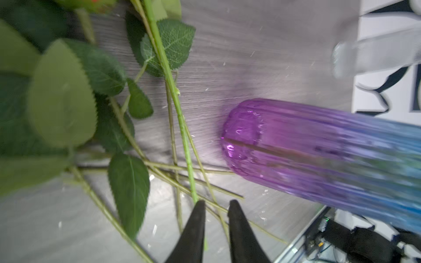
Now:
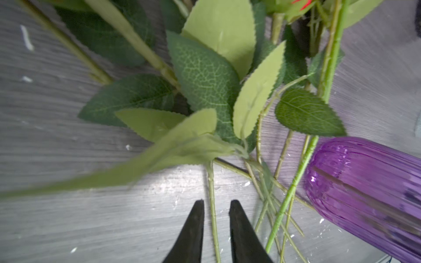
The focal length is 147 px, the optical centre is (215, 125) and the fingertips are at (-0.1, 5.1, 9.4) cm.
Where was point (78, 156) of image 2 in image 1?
out of view
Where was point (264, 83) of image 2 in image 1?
[65, 85]
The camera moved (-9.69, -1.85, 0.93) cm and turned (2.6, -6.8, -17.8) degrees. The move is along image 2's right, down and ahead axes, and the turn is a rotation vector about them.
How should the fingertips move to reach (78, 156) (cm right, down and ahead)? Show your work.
In image 1: out of view, so can't triangulate
Estimated depth ≈ 8.8 cm
Right of the camera ≈ -8.2 cm
Down from the camera ≈ 1.7 cm
Offset = (right, down, depth) − fingertips = (-8.2, 1.7, 8.8) − (-0.1, 5.1, 9.4) = (-8.1, -3.4, -0.6) cm
If I closed now, would that point be between the fingertips? no
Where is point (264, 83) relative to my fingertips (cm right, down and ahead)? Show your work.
In image 1: (65, 85)
Lens distortion: small
Without the rotation = (65, 85) rotated by (-2.6, 6.8, 17.8) degrees = (114, 59)
Shift in x = 114 − 264 = -150 px
Pixels from centre = 114 − 215 = -101 px
Depth = (focal length × move right − pixels from centre × move ahead) ÷ shift = (147 × (-9.69) − (-101) × 0.93) ÷ (-150) = (-1424.43 − (-93.93)) ÷ (-150) = -1330.5 ÷ (-150) = 8.9 cm
Right of the camera = (x − centre x) × depth ÷ focal length = (264 − 215) × 8.9 ÷ 147 = 3.0 cm
Down from the camera = (y − centre y) × depth ÷ focal length = (83 − 125) × 8.9 ÷ 147 = -2.5 cm
Offset = (right, down, depth) − fingertips = (3.0, -2.5, 8.9) − (-0.1, 5.1, 9.4) = (3.1, -7.6, -0.5) cm
If I closed now, would that point be between the fingertips? no
